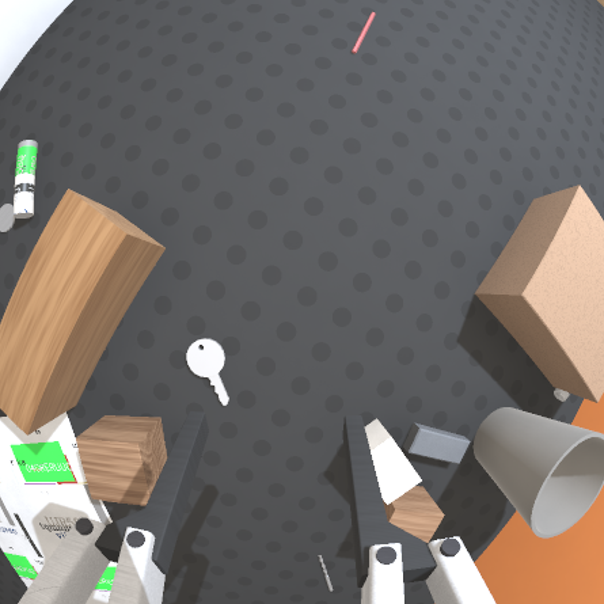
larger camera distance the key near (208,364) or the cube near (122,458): key
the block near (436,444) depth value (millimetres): 232
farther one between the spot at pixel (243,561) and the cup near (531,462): spot at pixel (243,561)
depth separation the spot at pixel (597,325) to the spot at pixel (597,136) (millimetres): 61
